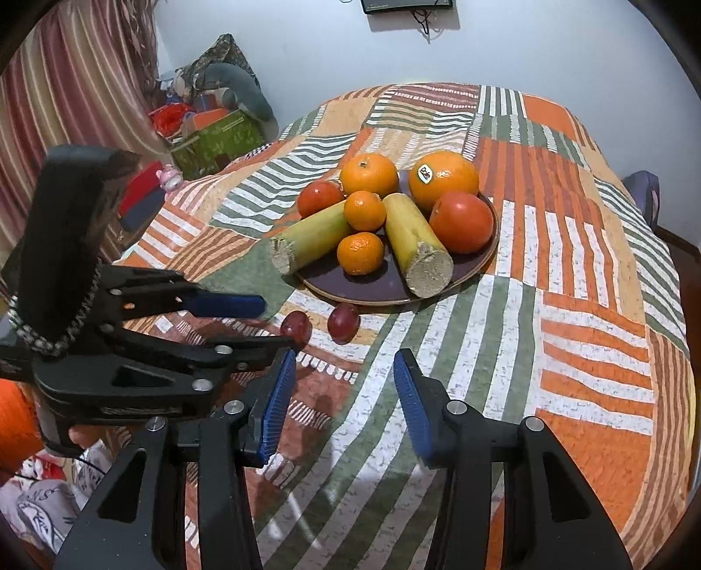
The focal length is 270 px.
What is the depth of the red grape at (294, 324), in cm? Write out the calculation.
Physical span ≈ 2.3 cm
Opposite edges: (285, 317), (310, 337)
Apparent span = √((310 - 285)² + (337 - 317)²) = 32 px
Distance = focal length × physical span / apparent span = 270 × 2.3 / 32 = 19.4 cm
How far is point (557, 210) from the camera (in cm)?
20.8
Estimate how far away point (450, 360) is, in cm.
14.9
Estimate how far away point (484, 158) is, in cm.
30.4
